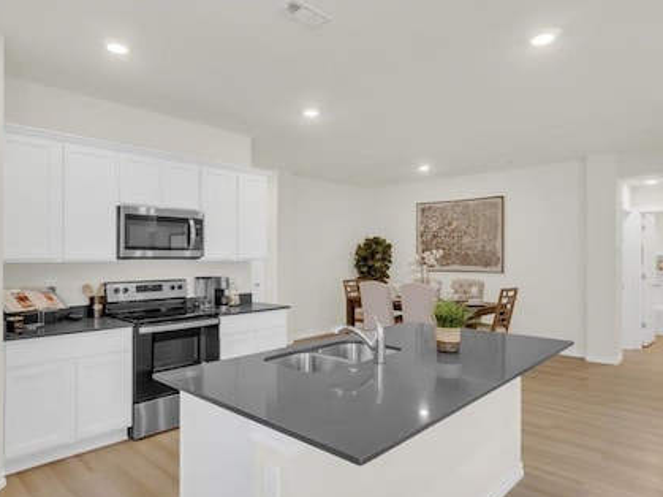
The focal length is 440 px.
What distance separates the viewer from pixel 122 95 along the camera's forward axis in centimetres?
353

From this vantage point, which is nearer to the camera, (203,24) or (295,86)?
(203,24)

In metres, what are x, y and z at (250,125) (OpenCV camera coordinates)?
(-0.82, -1.23, 4.41)

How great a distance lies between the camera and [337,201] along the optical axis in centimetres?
793

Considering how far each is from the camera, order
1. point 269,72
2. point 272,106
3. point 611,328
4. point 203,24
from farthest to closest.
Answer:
point 611,328 > point 272,106 > point 269,72 > point 203,24

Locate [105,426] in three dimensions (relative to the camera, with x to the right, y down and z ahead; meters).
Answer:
(-1.64, 1.29, 3.09)

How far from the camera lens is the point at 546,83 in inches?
136

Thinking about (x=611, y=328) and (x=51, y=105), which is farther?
(x=611, y=328)

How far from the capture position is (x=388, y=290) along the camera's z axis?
581 centimetres

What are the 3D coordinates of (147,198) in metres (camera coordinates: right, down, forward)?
(-1.56, -0.42, 3.66)

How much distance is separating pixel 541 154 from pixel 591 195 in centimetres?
88

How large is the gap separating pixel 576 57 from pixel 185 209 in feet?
10.5

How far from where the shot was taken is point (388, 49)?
9.37ft

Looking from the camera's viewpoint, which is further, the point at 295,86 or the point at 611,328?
the point at 611,328

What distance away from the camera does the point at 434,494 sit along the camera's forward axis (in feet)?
6.72

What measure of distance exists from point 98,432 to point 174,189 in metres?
2.02

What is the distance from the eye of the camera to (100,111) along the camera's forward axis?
11.9 feet

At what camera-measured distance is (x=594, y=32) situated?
2.68 m

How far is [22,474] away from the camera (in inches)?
108

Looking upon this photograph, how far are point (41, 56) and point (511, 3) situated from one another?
289 cm

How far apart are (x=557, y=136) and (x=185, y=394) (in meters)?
4.81

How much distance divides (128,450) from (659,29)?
4.37 meters

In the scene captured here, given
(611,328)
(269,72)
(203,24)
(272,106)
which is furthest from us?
(611,328)
